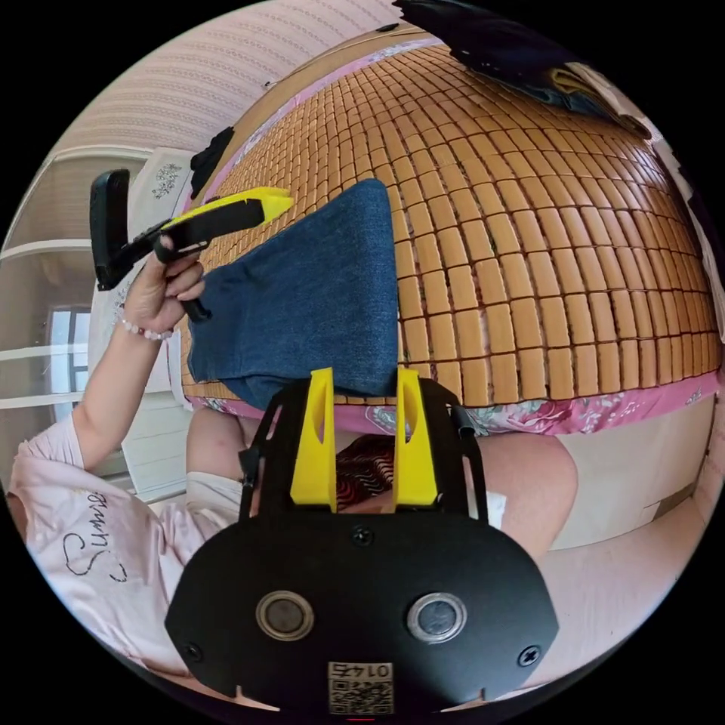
distant one of the spot at pixel (268, 333), the spot at pixel (377, 205): The spot at pixel (268, 333)
the spot at pixel (516, 402) depth (from camera): 14.2 cm
camera proximity the spot at pixel (311, 456) vs the spot at pixel (542, 448): The spot at pixel (311, 456)
the spot at pixel (204, 500) depth from viewpoint: 30.9 cm
the spot at pixel (542, 448) to the spot at pixel (367, 318) straight line: 19.5 cm
the spot at pixel (367, 318) depth (from camera): 17.3 cm
3D distance between the spot at pixel (268, 333) and the spot at pixel (516, 402): 28.4 cm
